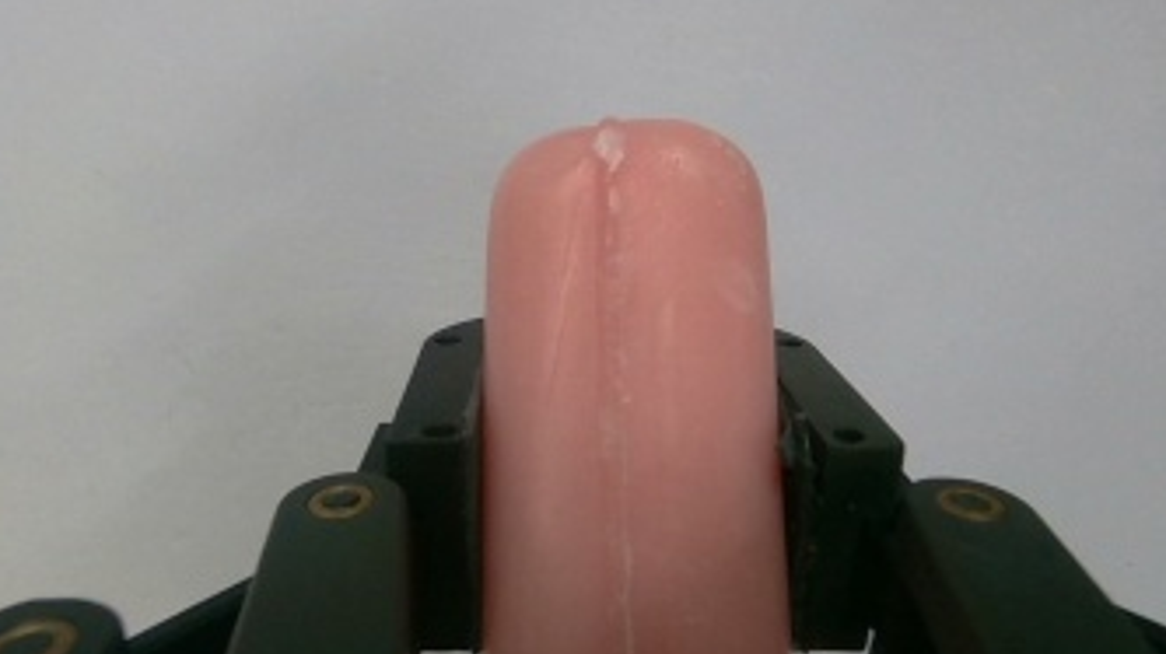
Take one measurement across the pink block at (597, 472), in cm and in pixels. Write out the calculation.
Actual span ≈ 3.2 cm
Edge pixels: (484, 472), (779, 472)
Apparent span = 779 − 484 = 295 px
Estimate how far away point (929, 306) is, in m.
0.168
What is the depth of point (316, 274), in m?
0.163
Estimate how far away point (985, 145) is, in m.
0.179
